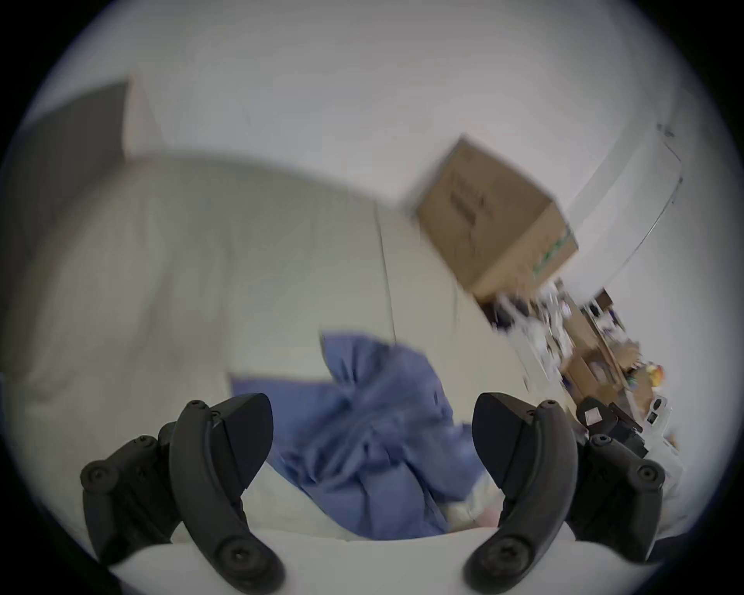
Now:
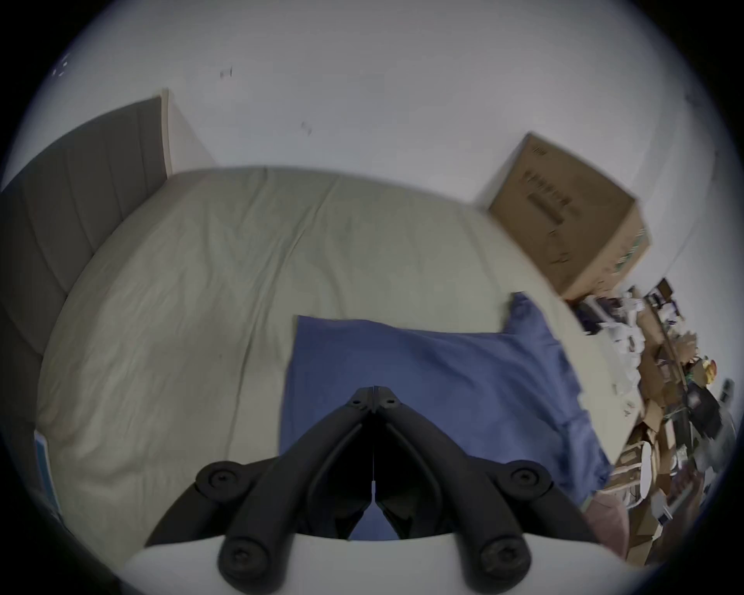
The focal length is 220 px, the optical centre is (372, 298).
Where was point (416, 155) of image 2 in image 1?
[343, 154]
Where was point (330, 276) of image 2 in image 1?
[229, 245]
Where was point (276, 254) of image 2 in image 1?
[194, 226]
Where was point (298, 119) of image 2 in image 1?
[242, 114]
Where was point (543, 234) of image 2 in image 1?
[456, 231]
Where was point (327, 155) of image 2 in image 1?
[263, 148]
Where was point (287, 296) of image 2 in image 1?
[192, 257]
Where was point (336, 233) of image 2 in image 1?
[245, 214]
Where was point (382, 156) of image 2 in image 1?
[312, 152]
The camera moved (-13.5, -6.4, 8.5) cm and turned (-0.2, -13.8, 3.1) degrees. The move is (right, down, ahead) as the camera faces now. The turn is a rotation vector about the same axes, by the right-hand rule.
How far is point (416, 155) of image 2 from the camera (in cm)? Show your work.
Match in image 1: (343, 154)
Lens distortion: too large to triangulate
Estimated depth ≈ 76.0 cm
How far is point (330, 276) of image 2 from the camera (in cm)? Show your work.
Match in image 1: (229, 245)
Lens distortion: too large to triangulate
Estimated depth ≈ 37.6 cm
